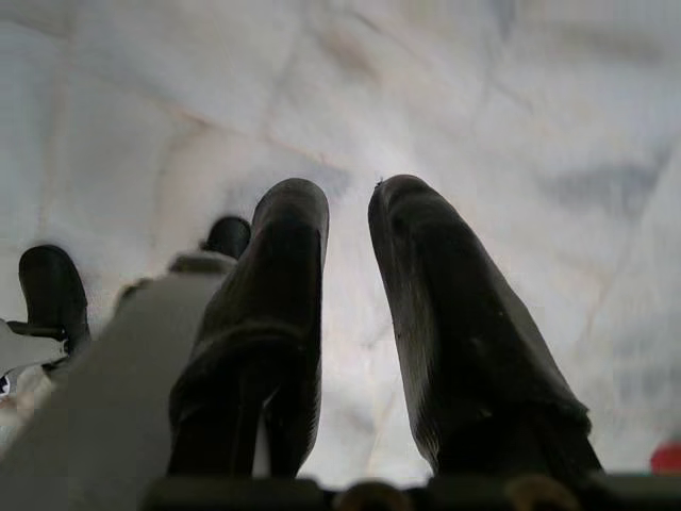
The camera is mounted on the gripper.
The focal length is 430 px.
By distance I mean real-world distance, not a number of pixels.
Operator: Point x=43, y=283 and point x=20, y=243: distance? No need to be exact.
Robot: Straight line: 83 mm.
Operator: Estimate how far from the lens point x=321, y=106 is. No need to be exact.
Robot: Somewhere near 634 mm.
Operator: Estimate the real-world distance between point x=321, y=106 and point x=547, y=146. No need to be exact.
Robot: Best guess: 364 mm.
